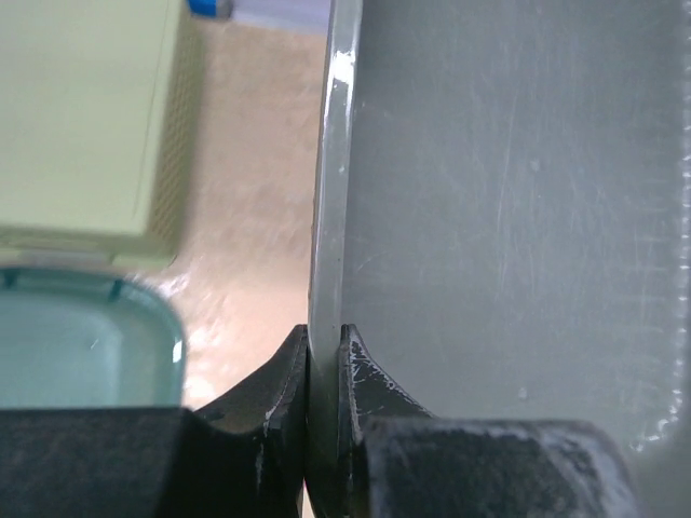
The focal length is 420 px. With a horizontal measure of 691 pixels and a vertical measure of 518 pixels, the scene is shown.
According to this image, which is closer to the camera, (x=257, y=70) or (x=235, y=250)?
(x=235, y=250)

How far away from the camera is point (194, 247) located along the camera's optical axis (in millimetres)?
455

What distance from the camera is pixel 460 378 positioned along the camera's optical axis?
19.0 cm

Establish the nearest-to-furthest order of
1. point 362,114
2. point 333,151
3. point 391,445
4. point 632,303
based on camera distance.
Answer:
point 391,445, point 333,151, point 362,114, point 632,303

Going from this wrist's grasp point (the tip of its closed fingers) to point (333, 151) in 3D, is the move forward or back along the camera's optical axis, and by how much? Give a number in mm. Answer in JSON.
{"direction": "back", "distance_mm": 26}

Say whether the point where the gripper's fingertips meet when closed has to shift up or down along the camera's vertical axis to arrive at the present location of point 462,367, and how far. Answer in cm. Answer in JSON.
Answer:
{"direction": "down", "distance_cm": 2.3}

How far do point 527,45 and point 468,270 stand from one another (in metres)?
0.110

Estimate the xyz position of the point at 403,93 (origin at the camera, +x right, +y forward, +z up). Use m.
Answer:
(0.022, 0.179, 0.073)

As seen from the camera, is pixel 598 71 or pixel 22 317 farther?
pixel 22 317

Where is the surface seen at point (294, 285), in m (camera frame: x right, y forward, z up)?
(-0.063, 0.466, -0.025)

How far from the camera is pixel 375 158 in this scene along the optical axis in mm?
176

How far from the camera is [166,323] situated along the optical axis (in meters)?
0.433

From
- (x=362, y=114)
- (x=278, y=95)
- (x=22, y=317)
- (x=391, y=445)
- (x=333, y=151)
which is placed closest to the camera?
(x=391, y=445)

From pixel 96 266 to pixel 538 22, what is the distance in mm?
438

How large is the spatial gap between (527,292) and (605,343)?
5.6cm

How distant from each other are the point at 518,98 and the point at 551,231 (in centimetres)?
6.5

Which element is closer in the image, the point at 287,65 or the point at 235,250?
the point at 235,250

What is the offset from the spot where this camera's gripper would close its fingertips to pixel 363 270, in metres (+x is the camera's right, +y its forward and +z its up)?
(0.013, 0.027, 0.022)

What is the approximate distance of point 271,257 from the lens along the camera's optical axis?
1.535ft

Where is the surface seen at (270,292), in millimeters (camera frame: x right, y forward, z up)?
(-88, 460, -33)

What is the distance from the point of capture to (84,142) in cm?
37.6

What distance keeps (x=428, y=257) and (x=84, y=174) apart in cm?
33.8

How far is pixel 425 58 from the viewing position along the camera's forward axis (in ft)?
0.598

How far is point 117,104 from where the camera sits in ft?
1.271

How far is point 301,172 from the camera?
49.4 centimetres

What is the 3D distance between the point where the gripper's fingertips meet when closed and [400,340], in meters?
0.045

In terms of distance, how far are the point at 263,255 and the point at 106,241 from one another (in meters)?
0.154
